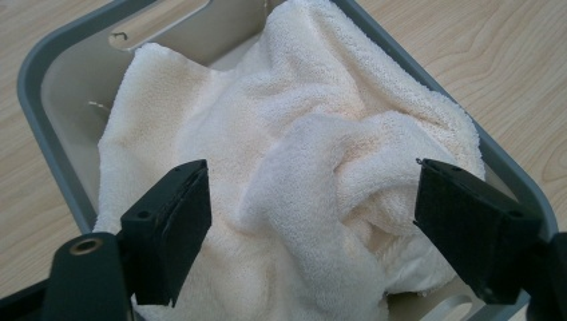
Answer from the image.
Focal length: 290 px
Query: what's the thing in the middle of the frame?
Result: It's a crumpled cream towel.
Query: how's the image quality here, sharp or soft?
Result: A bit soft and grainy
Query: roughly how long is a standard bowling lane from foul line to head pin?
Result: It's about 60 feet, or a little over 18 metres.
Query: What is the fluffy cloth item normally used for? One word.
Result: Drying
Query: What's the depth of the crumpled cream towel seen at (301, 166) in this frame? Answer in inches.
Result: It's about 5.3 inches away.
